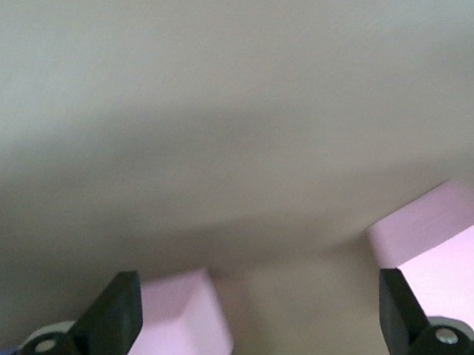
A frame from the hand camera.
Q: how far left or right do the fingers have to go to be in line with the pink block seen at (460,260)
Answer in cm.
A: Right: 10.0 cm.
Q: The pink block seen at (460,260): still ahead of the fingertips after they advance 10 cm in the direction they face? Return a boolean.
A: False
